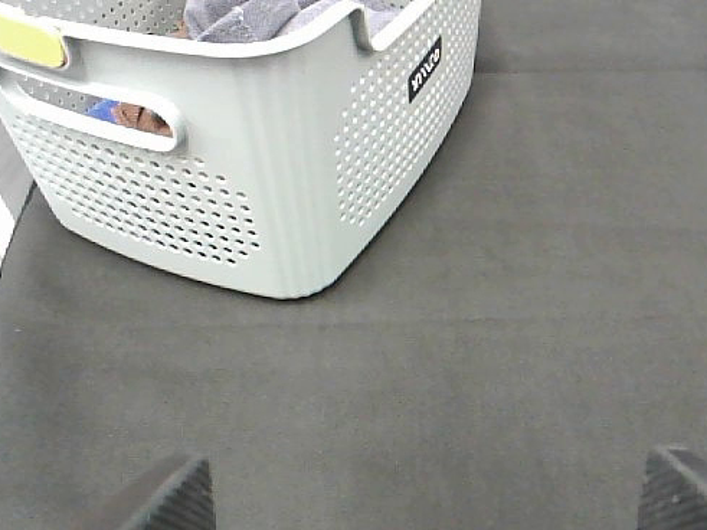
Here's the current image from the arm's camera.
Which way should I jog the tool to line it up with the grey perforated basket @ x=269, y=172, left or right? left
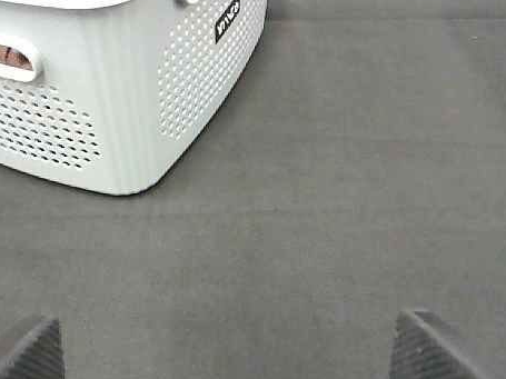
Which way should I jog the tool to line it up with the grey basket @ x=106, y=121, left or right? left
